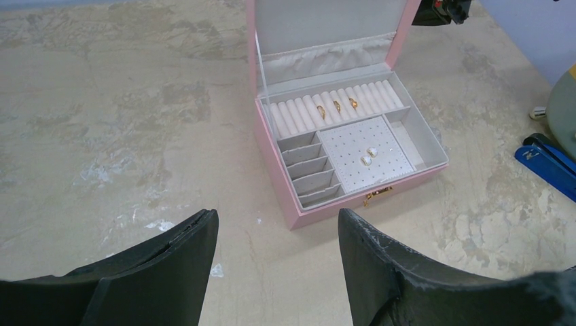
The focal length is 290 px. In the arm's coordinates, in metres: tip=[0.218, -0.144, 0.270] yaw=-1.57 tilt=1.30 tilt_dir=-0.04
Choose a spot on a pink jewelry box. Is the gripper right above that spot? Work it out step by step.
Pink jewelry box: pixel (325, 43)
Where the gripper would land: (257, 275)
Error right in the picture ≈ 0.071 m
Error up in the picture ≈ 0.279 m
Picture right, in the arm's axes = (cos(yaw), sin(yaw)) = (cos(-1.57), sin(-1.57)) = (0.001, -1.000)
Picture up, in the arm's axes = (-sin(yaw), cos(yaw)) = (1.000, 0.001)
Move = error right × picture right + error up × picture up = 0.071 × (0.001, -1.000) + 0.279 × (1.000, 0.001) = (0.279, -0.071) m
Target = tip + move = (0.218, -0.144) + (0.279, -0.071) = (0.497, -0.215) m
Distance to move = √(0.279² + (-0.071)²) = 0.288 m
Lined up (within 0.02 m)? 0.288 ≥ 0.02, so no
